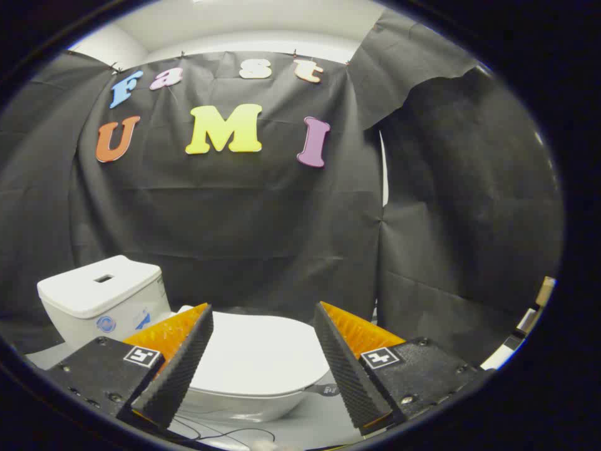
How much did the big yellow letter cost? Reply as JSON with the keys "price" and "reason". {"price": null, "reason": "The photo doesn't show what the letter cost, so I can't tell."}
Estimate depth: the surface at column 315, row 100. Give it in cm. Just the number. 98.7
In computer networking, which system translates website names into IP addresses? The Domain Name System (DNS)
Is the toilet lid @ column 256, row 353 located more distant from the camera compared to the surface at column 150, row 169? No.
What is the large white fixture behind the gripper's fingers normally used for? It is a toilet, used for disposing of human waste by flushing it away with water.
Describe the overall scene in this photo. A wide-angle camera looks past two black and orange gripper fingers toward a white toilet with its lid closed. Black sheets hang behind it, with colorful letters spelling "Fast UMI" near the top.
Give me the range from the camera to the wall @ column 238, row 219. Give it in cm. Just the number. 100.0
